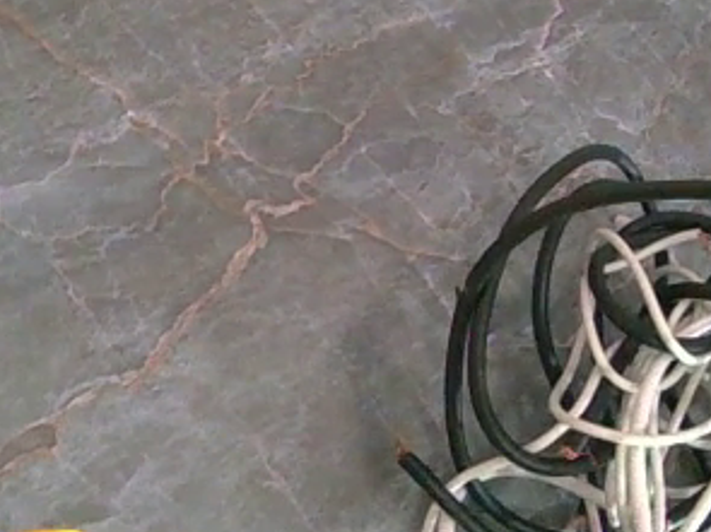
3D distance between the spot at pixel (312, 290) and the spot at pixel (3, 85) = 6.7 centimetres
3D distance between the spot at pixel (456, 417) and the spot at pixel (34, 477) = 7.5 centimetres
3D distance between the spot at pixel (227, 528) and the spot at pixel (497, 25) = 13.3 centimetres
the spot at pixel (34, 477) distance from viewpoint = 15.7 centimetres
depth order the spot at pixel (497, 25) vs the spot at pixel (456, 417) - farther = the spot at pixel (497, 25)
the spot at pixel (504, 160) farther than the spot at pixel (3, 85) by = 4.1 centimetres
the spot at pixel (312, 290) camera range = 18.6 centimetres
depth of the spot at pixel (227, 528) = 16.6 centimetres
